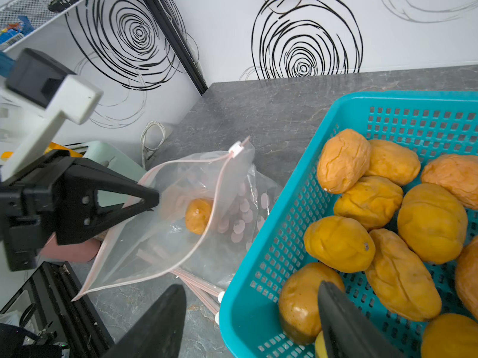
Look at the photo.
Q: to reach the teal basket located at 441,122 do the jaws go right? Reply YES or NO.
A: YES
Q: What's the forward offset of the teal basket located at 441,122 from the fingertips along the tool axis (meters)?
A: around 0.197 m
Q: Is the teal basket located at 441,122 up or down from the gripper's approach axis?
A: up
